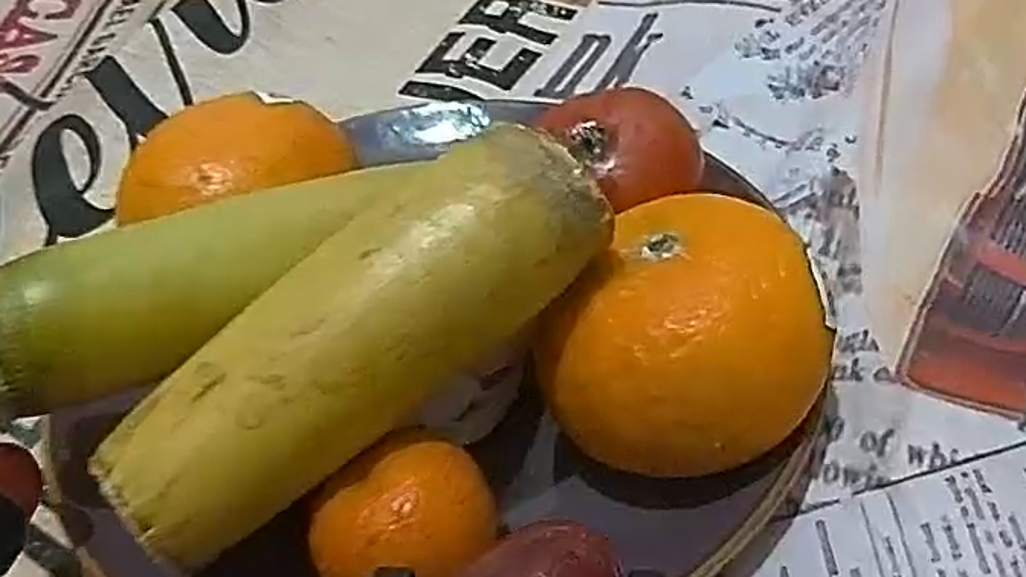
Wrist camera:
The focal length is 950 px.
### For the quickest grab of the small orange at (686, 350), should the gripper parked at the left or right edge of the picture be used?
right

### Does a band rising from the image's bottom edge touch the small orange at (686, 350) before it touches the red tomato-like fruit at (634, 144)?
yes

